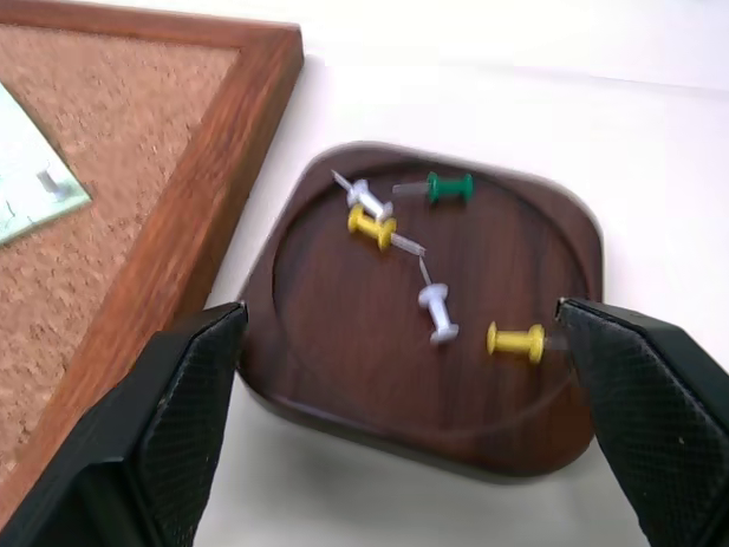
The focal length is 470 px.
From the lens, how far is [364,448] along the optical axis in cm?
11.0

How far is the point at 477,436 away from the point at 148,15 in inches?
7.73

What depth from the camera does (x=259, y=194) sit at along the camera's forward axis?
15.3 cm

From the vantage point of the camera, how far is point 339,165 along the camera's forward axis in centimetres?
14.4

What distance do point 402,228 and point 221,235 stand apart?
5.2 centimetres

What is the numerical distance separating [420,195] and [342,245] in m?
0.030

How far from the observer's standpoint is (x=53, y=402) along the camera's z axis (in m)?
0.099

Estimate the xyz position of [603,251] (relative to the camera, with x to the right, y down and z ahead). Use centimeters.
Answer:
(6.9, -0.6, 13.5)

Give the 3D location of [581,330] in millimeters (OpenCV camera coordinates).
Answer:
(44, 12, 95)

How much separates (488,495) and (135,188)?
126mm

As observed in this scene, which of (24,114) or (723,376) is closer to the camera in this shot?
(723,376)

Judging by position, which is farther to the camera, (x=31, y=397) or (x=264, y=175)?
(x=264, y=175)

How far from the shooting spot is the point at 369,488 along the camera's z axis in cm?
10.5

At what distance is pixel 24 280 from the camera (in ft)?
0.383

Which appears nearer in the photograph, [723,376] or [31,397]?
[723,376]

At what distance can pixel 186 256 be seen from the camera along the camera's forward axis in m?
0.119

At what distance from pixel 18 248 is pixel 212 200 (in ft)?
0.173

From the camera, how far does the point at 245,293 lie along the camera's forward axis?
12.0cm

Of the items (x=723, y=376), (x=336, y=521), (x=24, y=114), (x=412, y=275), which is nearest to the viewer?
(x=723, y=376)

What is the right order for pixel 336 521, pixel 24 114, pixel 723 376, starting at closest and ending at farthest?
1. pixel 723 376
2. pixel 336 521
3. pixel 24 114

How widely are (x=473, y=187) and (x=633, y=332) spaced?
0.078 m

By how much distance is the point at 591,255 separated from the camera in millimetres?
133

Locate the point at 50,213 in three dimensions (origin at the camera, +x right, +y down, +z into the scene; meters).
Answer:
(-0.088, -0.017, 0.128)
